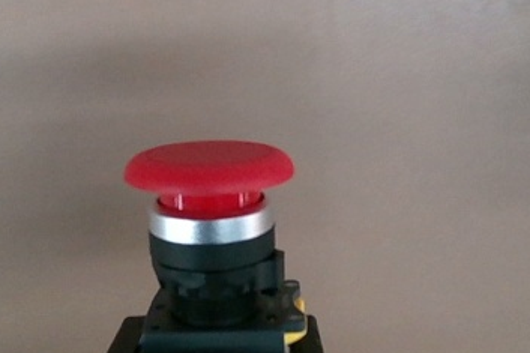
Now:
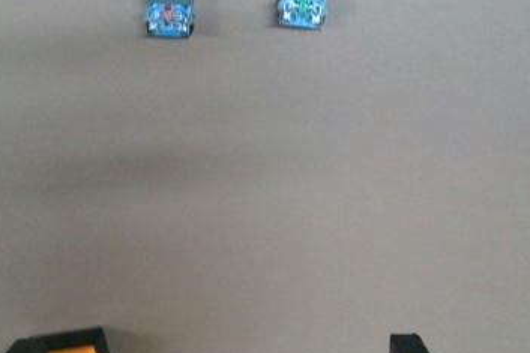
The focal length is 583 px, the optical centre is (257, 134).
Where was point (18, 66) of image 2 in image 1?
hidden
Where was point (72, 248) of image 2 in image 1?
out of view
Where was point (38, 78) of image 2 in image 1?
hidden
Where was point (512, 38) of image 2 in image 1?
out of view
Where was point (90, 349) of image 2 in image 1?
out of view
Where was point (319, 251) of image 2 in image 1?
out of view
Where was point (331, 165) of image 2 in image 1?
out of view
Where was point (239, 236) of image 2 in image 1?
out of view
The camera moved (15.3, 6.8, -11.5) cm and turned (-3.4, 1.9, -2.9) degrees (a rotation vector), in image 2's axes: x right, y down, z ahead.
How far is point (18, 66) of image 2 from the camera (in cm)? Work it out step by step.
In image 1: hidden, so can't triangulate
Depth ~ 46.4 cm
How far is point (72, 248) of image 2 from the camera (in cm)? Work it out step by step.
In image 1: out of view, so can't triangulate
Depth ~ 50.3 cm
